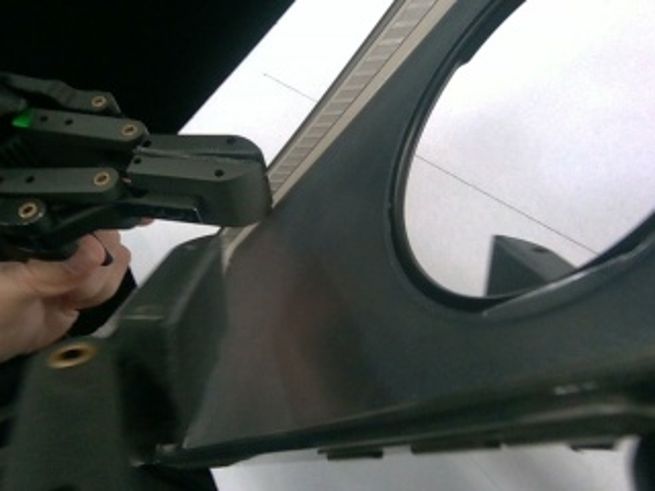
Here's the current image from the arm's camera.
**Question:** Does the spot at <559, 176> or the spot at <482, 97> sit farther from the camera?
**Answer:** The spot at <482, 97>

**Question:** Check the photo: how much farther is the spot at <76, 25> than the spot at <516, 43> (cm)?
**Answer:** 43.7 centimetres

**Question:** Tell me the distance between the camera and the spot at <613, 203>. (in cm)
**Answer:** 18.3 centimetres

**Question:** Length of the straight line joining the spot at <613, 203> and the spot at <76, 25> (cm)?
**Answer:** 79.2 centimetres

